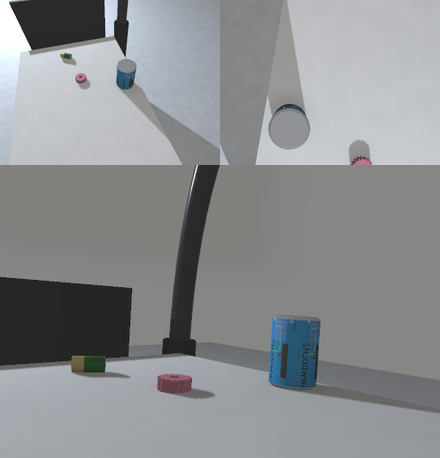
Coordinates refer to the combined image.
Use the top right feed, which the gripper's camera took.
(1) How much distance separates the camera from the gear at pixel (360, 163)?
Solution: I'd estimate 510 mm.
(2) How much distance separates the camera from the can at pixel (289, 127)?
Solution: I'd estimate 395 mm.
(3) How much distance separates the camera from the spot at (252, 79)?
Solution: I'd estimate 1068 mm.
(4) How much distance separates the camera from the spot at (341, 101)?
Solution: I'd estimate 523 mm.
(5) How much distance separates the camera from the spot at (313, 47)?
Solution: I'd estimate 514 mm.
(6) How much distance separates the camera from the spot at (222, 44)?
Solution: I'd estimate 1048 mm.
